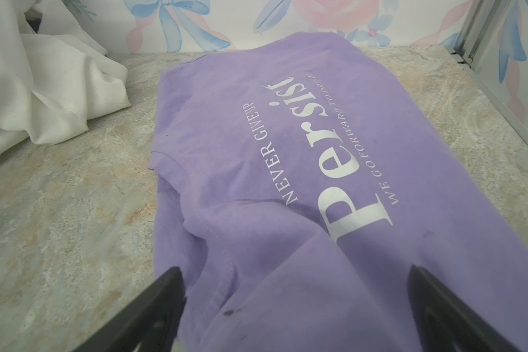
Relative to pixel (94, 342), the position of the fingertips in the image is higher.
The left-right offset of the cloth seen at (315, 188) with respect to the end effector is 0.6 inches to the right.
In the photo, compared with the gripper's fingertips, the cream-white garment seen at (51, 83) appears higher.
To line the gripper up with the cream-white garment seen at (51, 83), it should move 10.3 inches to the left and 1.2 inches up.
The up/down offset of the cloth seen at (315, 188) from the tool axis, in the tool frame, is 0.8 inches down.
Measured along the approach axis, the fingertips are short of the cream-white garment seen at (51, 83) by 7.7 inches.
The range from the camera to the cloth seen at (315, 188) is 7.0 inches.
